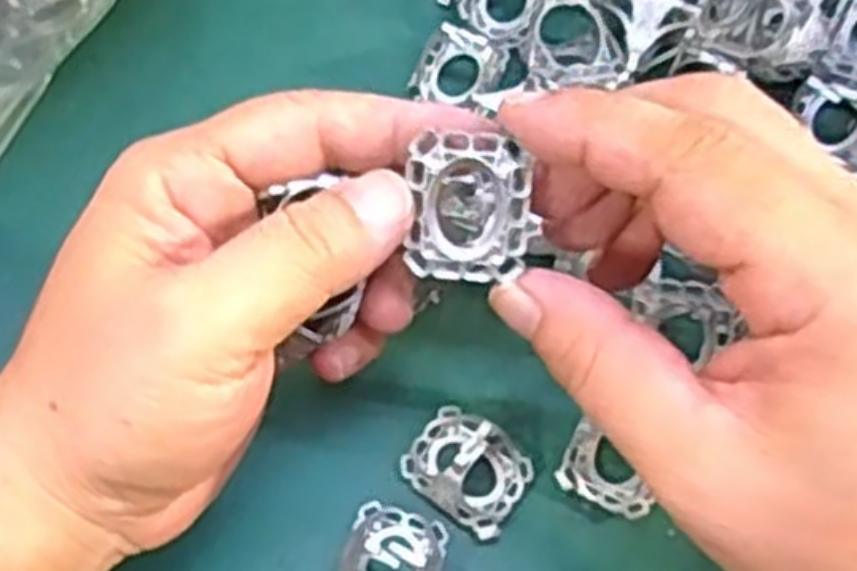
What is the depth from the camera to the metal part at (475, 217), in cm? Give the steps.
Edge pixels: (467, 132), (467, 282)
Real span across the line of sight ~ 3.1 cm
Apparent span = 282 - 132 = 150 px
Focal length ~ 1110 px
Depth = focal length * real span / apparent span = 1110 * 3.1 / 150 = 22.9 cm
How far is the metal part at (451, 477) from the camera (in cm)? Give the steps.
Edge pixels: (423, 427), (519, 501)
Real span across the line of sight ~ 3.2 cm
Apparent span = sqrt((519 - 423)**2 + (501 - 427)**2) = 121 px
Depth = focal length * real span / apparent span = 1110 * 3.2 / 121 = 29.4 cm
